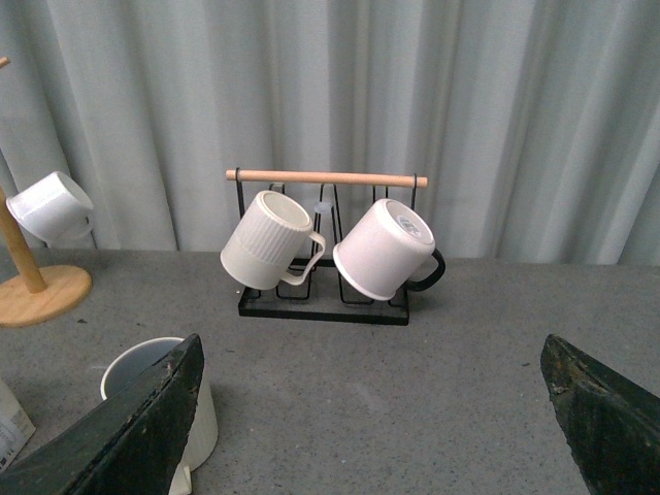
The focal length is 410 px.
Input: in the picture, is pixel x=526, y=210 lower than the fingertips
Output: Nope
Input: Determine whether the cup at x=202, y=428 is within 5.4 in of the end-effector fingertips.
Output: Nope
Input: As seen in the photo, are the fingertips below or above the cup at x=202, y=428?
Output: Above
